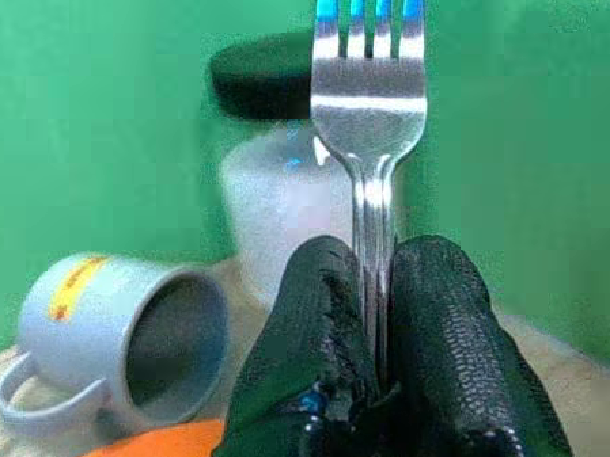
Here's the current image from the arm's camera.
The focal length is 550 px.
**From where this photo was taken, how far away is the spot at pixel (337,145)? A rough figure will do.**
11cm.

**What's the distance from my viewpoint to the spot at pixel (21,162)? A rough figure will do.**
33cm.

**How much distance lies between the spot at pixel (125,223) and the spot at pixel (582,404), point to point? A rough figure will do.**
29cm.

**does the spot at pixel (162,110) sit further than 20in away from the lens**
No.

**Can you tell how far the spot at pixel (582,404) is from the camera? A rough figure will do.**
27cm.

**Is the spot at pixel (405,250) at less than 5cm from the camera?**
No.

